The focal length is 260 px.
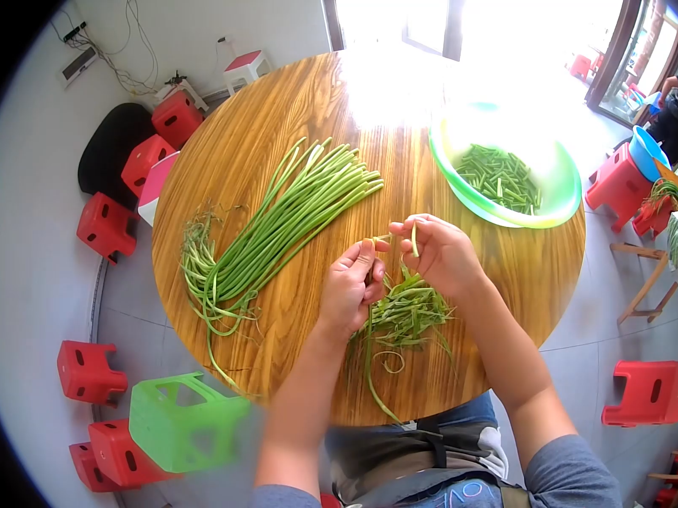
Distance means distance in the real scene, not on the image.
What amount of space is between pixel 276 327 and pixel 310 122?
1.529ft

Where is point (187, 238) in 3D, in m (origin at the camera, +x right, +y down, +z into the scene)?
(-0.328, -0.035, 0.491)

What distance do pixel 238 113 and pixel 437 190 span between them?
0.603 m

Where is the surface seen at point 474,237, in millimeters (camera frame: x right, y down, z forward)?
(227, -29, 395)

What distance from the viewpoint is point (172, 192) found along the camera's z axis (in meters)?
0.562

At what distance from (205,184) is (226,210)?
4.91 inches

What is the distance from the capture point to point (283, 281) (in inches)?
16.57

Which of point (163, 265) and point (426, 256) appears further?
point (163, 265)

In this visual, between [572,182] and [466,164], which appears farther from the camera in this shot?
[466,164]

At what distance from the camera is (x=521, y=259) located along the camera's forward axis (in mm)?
364

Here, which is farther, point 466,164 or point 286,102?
point 286,102

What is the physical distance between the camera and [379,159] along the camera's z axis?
48.9 centimetres

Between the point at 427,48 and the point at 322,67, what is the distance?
78.13 inches

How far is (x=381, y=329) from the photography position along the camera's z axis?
0.362 m

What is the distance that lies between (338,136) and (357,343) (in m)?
0.424

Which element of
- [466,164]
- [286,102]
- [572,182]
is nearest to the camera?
[572,182]

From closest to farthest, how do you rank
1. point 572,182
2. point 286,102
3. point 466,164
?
1. point 572,182
2. point 466,164
3. point 286,102

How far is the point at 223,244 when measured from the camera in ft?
1.548

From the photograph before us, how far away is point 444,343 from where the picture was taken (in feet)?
1.117

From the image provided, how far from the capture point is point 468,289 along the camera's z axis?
0.281 metres

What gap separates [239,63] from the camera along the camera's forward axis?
53.55 inches

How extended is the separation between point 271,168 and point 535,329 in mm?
588

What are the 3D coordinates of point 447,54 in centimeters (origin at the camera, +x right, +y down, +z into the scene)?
(87.6, -175.2, 161.4)
